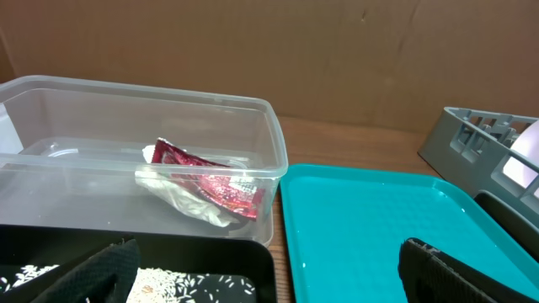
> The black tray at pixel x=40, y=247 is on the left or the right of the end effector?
left
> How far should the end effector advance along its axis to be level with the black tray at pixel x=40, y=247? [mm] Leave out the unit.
103
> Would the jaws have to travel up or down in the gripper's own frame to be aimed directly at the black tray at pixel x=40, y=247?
down
